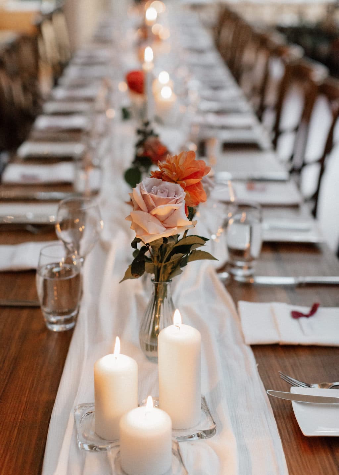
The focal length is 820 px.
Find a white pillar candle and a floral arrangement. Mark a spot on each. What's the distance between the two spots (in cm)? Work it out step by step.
White pillar candle: pixel (180, 373), depth ≈ 105.6 cm
Floral arrangement: pixel (167, 218), depth ≈ 105.0 cm
Offset across the image ≈ 19.9 cm
Depth offset = 105.6 − 105.0 = 0.6 cm
Distance = √(offset across the image² + depth offset²) = √(19.9² + 0.6²) = 19.9 cm
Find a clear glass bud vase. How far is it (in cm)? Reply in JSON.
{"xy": [156, 318], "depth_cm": 121.7}
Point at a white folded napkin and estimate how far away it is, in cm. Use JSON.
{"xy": [268, 192], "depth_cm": 196.8}
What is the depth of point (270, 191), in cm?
197.8
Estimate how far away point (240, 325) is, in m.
1.349
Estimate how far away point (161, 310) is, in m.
1.211
